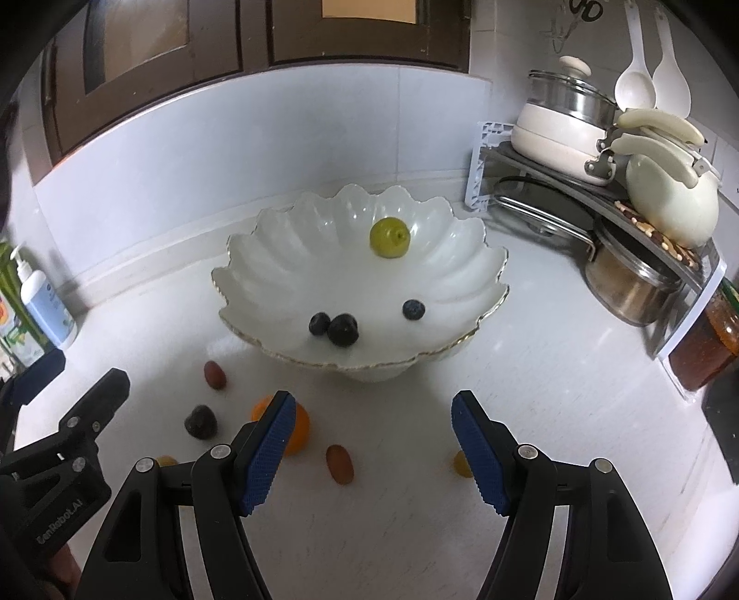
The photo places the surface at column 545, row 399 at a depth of 218 millimeters.
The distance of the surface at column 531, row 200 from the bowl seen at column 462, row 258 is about 301 millimeters.
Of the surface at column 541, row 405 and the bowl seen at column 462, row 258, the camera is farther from the bowl seen at column 462, row 258.
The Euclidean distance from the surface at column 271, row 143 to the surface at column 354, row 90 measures 137 millimeters.
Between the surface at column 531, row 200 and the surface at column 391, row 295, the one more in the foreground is the surface at column 391, row 295.
